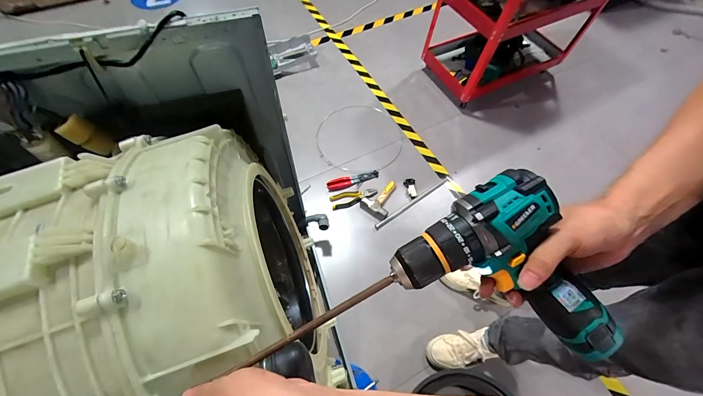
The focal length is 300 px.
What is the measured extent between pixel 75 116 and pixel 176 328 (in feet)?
1.177

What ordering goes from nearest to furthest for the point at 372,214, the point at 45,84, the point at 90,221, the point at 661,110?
the point at 90,221, the point at 45,84, the point at 372,214, the point at 661,110

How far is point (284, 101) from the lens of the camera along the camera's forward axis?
143.4 centimetres

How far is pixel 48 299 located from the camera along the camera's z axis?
302mm

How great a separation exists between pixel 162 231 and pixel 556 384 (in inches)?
44.78

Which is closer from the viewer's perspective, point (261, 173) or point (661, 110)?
point (261, 173)

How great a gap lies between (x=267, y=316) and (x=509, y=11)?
47.47 inches

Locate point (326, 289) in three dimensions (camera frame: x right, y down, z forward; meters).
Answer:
(-0.082, 0.303, 1.011)

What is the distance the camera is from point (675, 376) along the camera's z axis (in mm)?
448

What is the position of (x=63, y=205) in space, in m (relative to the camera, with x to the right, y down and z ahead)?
(-0.346, 0.009, 0.364)

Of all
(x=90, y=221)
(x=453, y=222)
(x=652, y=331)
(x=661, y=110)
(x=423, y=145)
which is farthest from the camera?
(x=661, y=110)

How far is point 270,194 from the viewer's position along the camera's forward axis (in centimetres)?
63.5

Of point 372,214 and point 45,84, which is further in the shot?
point 372,214

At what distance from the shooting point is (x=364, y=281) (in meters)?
1.037

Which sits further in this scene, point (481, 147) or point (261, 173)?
point (481, 147)

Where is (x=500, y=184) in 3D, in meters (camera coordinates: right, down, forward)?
(0.135, -0.012, 0.276)

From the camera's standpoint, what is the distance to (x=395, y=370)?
94.0 cm

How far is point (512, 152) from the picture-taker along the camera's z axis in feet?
4.471

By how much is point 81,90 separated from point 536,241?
62.8cm

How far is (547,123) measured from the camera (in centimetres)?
144.6

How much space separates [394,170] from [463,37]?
827mm

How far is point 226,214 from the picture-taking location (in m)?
0.373

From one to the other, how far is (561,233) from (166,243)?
384 mm
